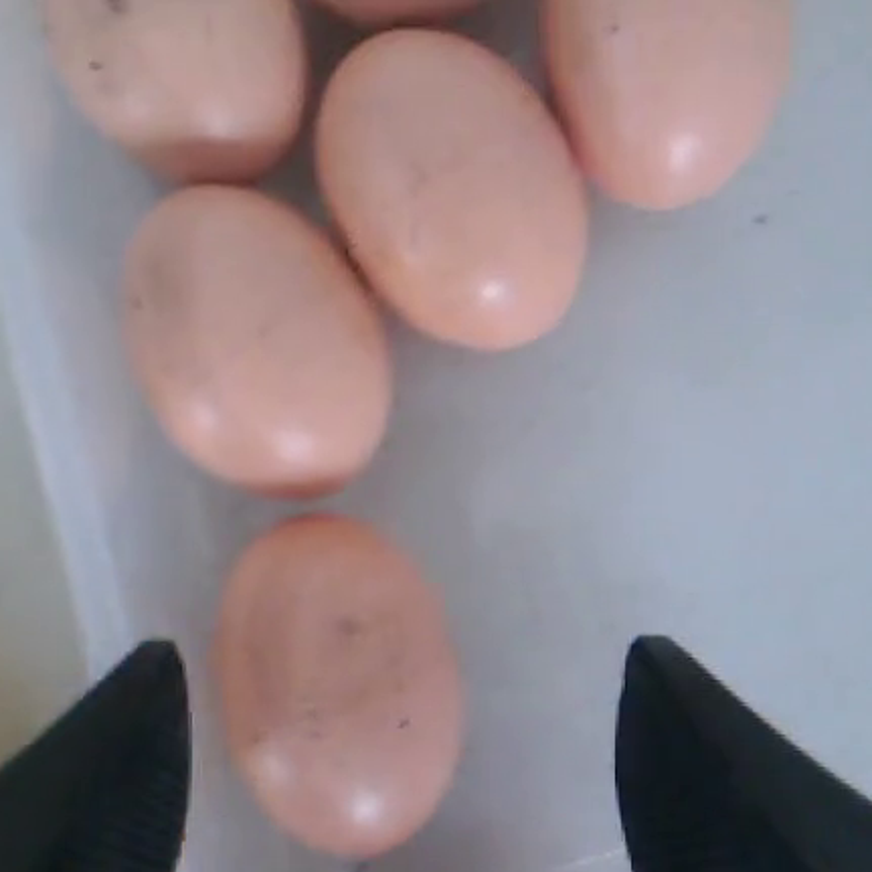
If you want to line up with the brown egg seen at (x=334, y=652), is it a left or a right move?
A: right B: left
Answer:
B: left
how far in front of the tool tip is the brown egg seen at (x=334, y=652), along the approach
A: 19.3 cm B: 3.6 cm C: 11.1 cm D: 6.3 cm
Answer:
B: 3.6 cm
